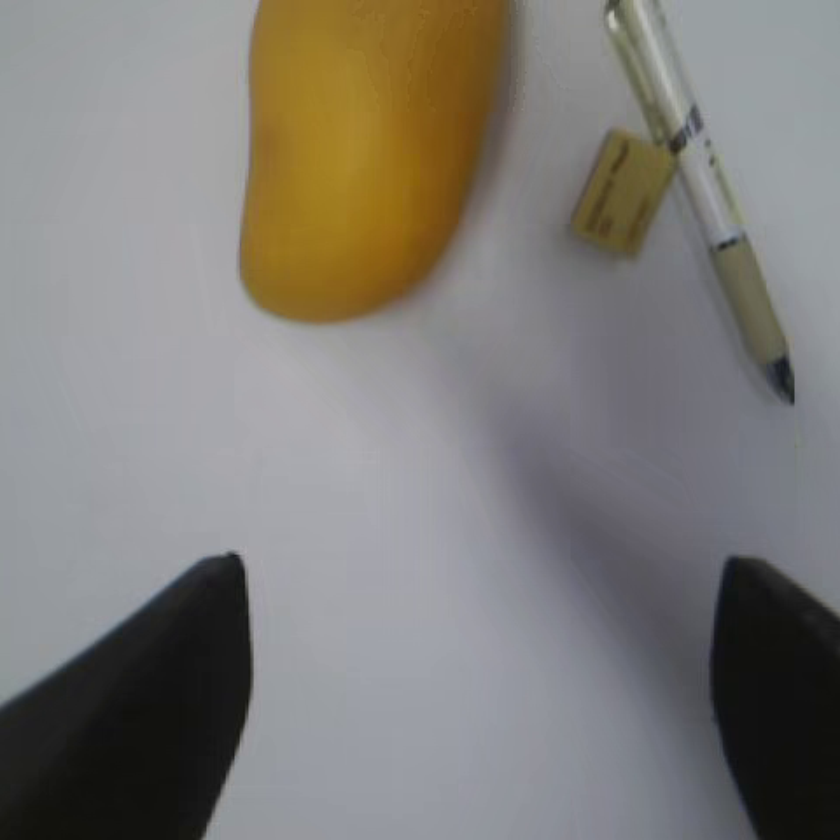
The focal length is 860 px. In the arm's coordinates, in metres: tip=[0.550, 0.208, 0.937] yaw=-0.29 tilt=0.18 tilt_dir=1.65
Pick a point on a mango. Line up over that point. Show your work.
Mango: at (375, 91)
Spot straight below the gripper: (500, 393)
Error right in the picture ≈ -0.030 m
Error up in the picture ≈ 0.084 m
Picture right, in the arm's axes = (cos(yaw), sin(yaw)) = (cos(-0.29), sin(-0.29)) = (0.958, -0.286)
Picture up, in the arm's axes = (-sin(yaw), cos(yaw)) = (0.286, 0.958)
Move = error right × picture right + error up × picture up = -0.030 × (0.958, -0.286) + 0.084 × (0.286, 0.958) = (-0.005, 0.089) m
New position = tip + move = (0.550, 0.208) + (-0.005, 0.089) = (0.545, 0.297) m
Distance to move = √((-0.005)² + 0.089²) = 0.089 m
Lined up before the move (within 0.02 m)? 0.089 ≥ 0.02, so no
